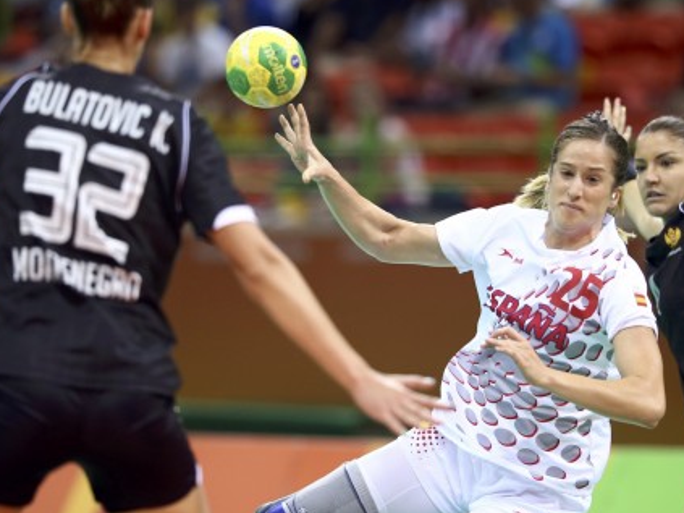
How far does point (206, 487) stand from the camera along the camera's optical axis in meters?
16.3

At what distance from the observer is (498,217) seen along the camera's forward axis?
10692 millimetres

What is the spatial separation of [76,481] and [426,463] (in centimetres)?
613

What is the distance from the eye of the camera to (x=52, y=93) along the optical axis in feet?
27.4

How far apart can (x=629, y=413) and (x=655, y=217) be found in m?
3.33

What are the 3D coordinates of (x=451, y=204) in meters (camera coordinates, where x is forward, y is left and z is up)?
(23.46, -0.90, 0.42)

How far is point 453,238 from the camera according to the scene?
10.7m

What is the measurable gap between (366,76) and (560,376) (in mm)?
17672

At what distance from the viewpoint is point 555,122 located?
77.2ft

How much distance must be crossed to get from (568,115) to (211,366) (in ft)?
12.5

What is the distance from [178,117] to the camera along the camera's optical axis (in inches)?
327

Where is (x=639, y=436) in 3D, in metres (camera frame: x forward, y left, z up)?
(22.43, -2.33, -1.41)

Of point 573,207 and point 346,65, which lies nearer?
point 573,207

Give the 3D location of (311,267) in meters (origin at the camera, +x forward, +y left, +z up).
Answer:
(24.30, 0.26, -0.10)

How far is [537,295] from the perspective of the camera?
10192 millimetres

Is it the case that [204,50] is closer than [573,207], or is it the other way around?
[573,207]

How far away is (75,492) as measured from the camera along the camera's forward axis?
1626cm

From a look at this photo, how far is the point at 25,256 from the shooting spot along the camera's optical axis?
8.18 m

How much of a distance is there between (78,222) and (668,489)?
7.74 metres

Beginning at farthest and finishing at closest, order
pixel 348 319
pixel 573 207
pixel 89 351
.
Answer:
pixel 348 319 → pixel 573 207 → pixel 89 351

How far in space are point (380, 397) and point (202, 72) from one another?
1972 cm

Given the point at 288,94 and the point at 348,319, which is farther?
the point at 348,319

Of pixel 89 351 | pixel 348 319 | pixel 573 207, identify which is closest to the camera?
pixel 89 351
